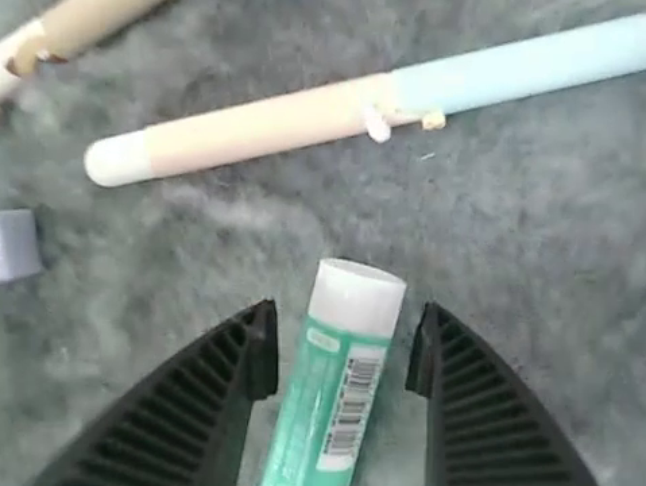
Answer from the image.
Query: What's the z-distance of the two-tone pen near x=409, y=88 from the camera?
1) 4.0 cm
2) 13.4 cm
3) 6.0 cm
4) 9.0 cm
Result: 2
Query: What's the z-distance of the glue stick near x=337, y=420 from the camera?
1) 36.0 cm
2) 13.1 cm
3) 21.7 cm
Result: 2
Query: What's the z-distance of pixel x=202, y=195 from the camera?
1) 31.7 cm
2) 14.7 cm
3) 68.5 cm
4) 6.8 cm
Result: 2
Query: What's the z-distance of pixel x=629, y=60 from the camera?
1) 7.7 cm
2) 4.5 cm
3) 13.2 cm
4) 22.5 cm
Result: 3
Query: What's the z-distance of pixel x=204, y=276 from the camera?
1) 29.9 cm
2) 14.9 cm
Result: 2
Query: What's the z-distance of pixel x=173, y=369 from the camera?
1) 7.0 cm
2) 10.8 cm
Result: 2
